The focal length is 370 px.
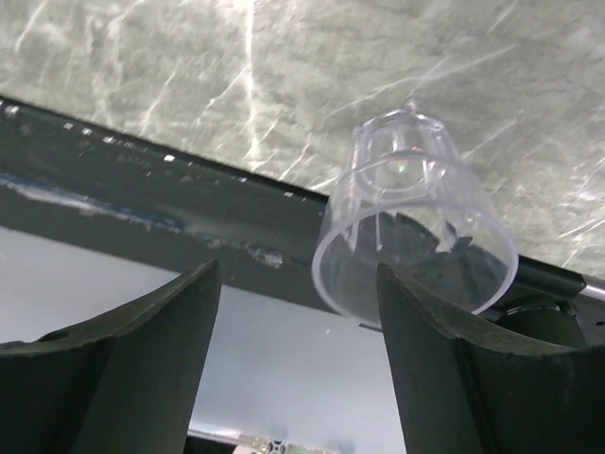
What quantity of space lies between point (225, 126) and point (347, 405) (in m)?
0.396

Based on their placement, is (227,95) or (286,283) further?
(286,283)

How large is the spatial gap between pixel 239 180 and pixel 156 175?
57mm

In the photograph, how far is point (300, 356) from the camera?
1.288 feet

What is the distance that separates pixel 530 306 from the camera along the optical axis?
276 mm

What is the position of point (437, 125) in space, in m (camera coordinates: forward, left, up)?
(0.204, -0.070, 0.055)

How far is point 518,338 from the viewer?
0.077m

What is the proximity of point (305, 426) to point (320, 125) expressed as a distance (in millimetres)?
479

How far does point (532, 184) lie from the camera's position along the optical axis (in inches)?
8.85

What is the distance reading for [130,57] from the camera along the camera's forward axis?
196 mm

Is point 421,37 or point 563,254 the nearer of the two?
point 421,37

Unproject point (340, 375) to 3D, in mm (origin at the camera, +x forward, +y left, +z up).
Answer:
(414, -35, -168)

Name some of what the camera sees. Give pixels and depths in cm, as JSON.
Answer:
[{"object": "marble tabletop", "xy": [142, 66], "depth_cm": 19.9}]

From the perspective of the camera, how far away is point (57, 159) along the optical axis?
245 millimetres

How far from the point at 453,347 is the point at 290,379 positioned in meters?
0.401

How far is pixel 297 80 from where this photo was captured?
0.196m

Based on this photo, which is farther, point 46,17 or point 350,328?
point 350,328

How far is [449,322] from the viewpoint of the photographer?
8.6 cm
